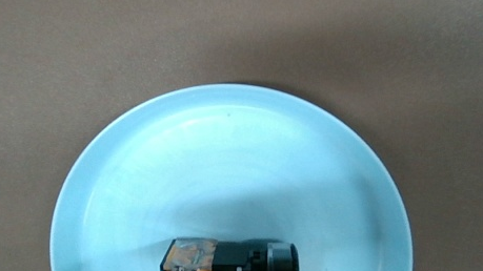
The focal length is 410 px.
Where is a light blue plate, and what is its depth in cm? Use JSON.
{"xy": [225, 162], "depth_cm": 20.9}
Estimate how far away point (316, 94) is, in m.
0.208
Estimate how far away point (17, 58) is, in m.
0.212
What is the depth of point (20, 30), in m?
0.209
